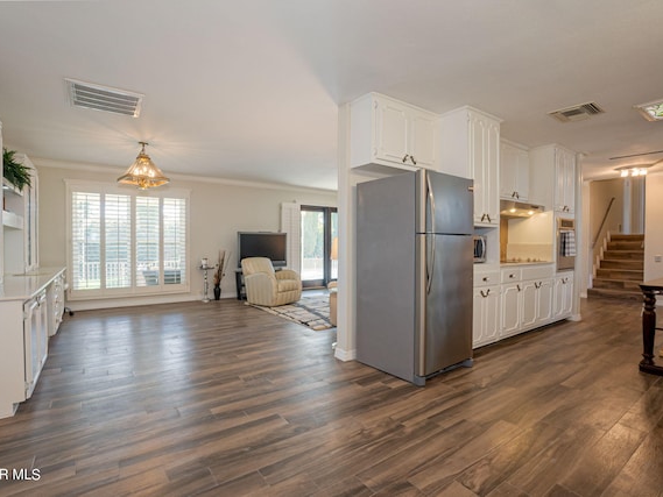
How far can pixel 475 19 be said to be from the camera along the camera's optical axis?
7.01 ft

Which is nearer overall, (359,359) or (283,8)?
(283,8)

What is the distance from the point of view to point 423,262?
2.88 metres

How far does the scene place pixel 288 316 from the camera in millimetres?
5638

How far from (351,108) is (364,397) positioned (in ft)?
8.73

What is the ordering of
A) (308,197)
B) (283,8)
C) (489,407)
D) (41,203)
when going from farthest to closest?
(308,197) → (41,203) → (489,407) → (283,8)

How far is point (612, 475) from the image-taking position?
1.78 meters

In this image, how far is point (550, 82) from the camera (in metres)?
2.96

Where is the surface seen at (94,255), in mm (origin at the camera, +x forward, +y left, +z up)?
(6216, 4211, -126)

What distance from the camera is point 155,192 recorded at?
6.80m

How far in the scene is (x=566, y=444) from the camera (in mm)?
2059

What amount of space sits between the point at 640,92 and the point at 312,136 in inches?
133

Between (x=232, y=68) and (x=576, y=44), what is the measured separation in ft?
8.27

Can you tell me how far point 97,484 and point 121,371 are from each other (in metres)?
1.68

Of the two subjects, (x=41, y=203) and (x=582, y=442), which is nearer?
(x=582, y=442)

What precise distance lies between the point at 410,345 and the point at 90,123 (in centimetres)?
430

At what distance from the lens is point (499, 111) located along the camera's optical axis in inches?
143

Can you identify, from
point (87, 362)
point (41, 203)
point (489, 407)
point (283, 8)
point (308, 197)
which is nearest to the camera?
point (283, 8)

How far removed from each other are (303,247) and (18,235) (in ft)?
18.7

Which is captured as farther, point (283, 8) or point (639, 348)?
point (639, 348)

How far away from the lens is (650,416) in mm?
2389

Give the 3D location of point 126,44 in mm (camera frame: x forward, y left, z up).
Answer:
(2449, 1438, 1431)

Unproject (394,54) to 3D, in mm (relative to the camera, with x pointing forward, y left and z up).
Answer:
(2558, -463, 1428)
